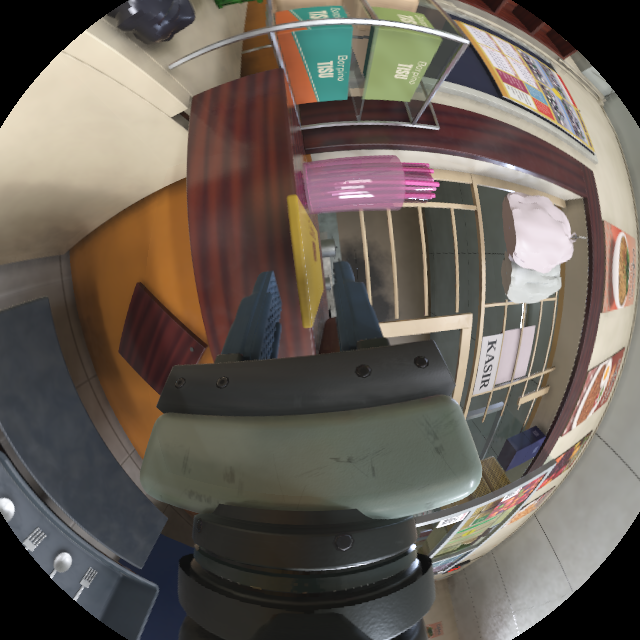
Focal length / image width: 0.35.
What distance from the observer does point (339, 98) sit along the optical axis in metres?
0.249

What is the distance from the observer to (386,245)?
3.956m

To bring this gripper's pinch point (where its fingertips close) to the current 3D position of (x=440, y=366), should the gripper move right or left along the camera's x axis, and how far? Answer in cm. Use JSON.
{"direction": "right", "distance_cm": 4.5}

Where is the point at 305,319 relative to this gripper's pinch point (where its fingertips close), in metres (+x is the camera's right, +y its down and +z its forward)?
(-0.001, 0.024, 0.014)

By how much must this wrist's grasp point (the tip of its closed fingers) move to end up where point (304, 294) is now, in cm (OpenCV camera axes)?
(-0.2, 0.6, 0.9)

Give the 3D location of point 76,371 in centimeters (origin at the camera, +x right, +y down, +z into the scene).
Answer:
(-92.7, 19.6, 47.4)

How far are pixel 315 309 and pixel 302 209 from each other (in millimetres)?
87

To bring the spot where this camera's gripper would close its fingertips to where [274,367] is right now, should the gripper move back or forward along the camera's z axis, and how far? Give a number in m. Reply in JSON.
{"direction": "back", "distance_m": 0.084}

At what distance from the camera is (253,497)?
0.037m

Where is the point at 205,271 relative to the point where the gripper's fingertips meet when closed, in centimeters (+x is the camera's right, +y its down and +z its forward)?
(-11.7, -2.9, 7.2)

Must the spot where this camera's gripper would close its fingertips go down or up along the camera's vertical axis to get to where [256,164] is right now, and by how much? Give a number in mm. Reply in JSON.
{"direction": "up", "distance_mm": 138}

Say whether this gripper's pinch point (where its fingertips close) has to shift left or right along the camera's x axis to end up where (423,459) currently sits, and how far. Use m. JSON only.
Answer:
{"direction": "right", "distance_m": 0.032}

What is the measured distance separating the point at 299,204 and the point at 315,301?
0.290 feet

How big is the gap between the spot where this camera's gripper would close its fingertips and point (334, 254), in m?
3.675

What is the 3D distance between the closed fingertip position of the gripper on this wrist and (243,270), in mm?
103

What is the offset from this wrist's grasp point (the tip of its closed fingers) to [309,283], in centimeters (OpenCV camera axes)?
(0.2, -0.3, 2.0)

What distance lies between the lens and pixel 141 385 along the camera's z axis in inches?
21.90

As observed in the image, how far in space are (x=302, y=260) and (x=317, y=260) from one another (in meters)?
0.139

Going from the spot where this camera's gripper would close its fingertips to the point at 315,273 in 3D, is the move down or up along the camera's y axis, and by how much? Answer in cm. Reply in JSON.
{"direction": "up", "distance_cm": 2.5}

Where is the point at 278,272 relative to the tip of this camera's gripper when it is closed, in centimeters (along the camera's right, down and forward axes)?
(-3.2, -2.3, 6.9)
